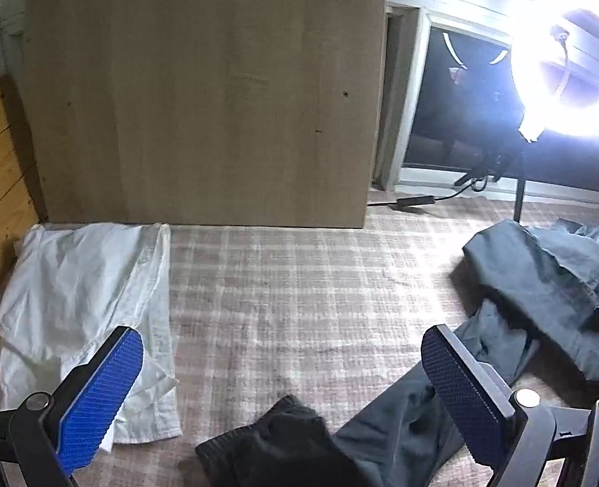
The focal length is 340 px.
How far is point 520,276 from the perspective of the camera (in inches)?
17.15

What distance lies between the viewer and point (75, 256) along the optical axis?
0.382 meters

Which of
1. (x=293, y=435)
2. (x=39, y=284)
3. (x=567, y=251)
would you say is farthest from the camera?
(x=567, y=251)

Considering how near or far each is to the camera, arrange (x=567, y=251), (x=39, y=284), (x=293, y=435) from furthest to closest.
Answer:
(x=567, y=251) → (x=39, y=284) → (x=293, y=435)

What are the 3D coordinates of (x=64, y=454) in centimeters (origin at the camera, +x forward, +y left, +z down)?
(5.2, 5.3, 5.0)

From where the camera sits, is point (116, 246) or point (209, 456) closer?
point (209, 456)

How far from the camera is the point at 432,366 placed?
0.100m

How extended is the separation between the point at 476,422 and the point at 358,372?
0.294 metres

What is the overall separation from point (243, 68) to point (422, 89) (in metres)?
0.317

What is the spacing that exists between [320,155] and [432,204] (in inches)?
10.20

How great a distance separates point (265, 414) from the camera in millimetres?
299

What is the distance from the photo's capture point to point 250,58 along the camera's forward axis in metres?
0.375

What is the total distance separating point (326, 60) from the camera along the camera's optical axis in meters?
0.381

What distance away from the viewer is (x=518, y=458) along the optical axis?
0.153 feet

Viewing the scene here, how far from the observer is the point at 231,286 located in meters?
0.422

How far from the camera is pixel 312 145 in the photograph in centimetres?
44.5

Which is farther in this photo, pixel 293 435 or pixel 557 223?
pixel 557 223

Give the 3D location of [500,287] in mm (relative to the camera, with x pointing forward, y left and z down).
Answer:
(411, -283, 64)

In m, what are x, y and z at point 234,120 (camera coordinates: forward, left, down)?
(0.420, 0.086, -0.162)

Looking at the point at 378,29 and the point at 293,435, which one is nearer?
the point at 293,435

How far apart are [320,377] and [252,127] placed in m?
0.321

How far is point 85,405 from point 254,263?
0.388m

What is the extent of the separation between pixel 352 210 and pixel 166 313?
0.302m
